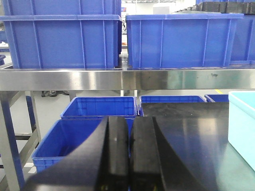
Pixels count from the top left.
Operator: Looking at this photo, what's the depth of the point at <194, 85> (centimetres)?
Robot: 57.6 cm.
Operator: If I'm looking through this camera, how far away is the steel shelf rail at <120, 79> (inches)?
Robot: 22.5 in.
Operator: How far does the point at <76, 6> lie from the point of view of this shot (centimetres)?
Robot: 57.0 cm.
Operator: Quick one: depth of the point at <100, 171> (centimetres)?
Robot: 6.7 cm.
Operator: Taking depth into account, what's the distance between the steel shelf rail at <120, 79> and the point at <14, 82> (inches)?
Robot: 11.9 in.
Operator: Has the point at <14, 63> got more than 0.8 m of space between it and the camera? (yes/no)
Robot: No.
